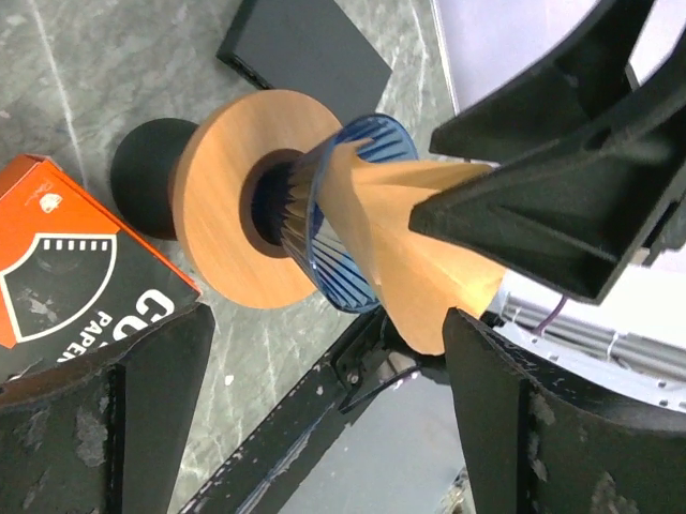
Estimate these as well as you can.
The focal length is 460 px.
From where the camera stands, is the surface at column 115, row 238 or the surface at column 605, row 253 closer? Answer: The surface at column 605, row 253 is closer to the camera.
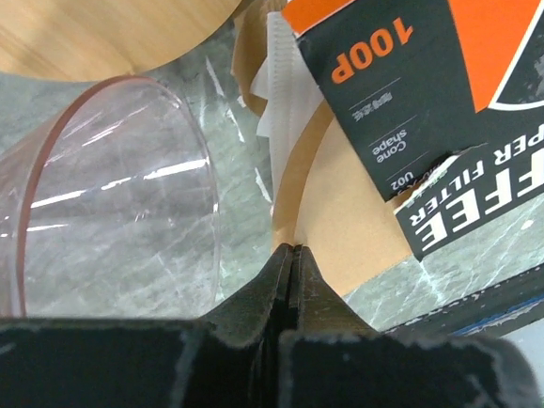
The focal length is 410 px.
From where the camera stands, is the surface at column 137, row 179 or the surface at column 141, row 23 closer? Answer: The surface at column 141, row 23 is closer to the camera.
